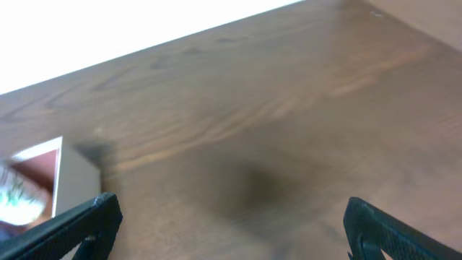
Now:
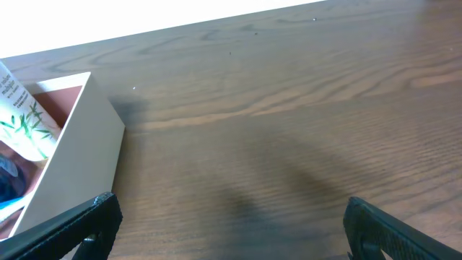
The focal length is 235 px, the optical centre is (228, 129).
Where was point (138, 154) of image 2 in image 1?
[118, 195]
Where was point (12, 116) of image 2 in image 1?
[0, 194]
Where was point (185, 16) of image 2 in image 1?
[132, 44]
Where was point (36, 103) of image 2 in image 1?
[17, 174]
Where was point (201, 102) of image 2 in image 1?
[163, 135]
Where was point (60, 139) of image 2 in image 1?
[55, 210]
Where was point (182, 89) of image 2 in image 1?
[144, 125]
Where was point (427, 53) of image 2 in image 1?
[338, 64]
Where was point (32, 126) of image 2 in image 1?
[18, 197]
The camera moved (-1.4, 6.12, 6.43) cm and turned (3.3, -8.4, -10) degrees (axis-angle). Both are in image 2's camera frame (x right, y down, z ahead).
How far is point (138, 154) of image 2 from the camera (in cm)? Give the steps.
Same point in image 1: (118, 195)
Lens distortion: small
Without the rotation = (118, 195) rotated by (-3.3, 8.4, 10) degrees = (146, 189)
Shift in y = 189 − 154 = 35 px
Pixels from centre = 189 − 129 = 60 px
Depth = (focal length × move down − pixels from centre × move ahead) / shift = (235 × 6.12 − 60 × 6.43) / 35 = (1438.2 − 385.8) / 35 = 1052.4 / 35 = 30.1 cm
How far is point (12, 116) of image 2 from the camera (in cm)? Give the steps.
Same point in image 1: (0, 194)
Lens distortion: small
Without the rotation = (0, 194) rotated by (-3.3, 8.4, 10) degrees = (49, 166)
Shift in y = 166 − 116 = 50 px
Pixels from centre = 166 − 129 = 37 px
Depth = (focal length × move down − pixels from centre × move ahead) / shift = (235 × 6.12 − 37 × 6.43) / 50 = (1438.2 − 237.91) / 50 = 1200.29 / 50 = 24.0 cm
